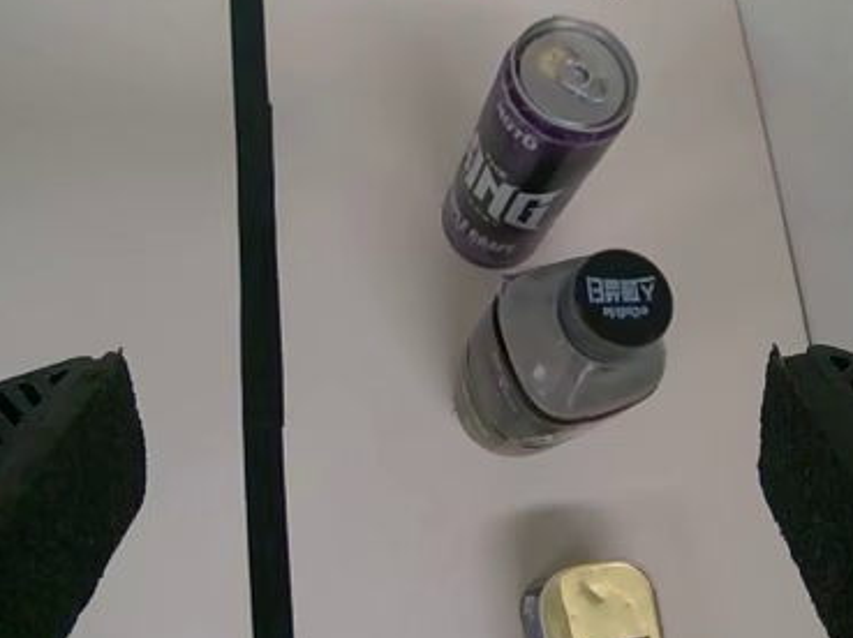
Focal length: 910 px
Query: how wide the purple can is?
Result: That'd be about 5.3 centimeters.
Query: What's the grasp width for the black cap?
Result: I'd estimate 3.6 centimeters.
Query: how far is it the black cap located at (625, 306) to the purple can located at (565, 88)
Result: My estimate is 9.9 centimeters.
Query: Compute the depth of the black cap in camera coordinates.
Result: Somewhere near 32.9 centimeters.
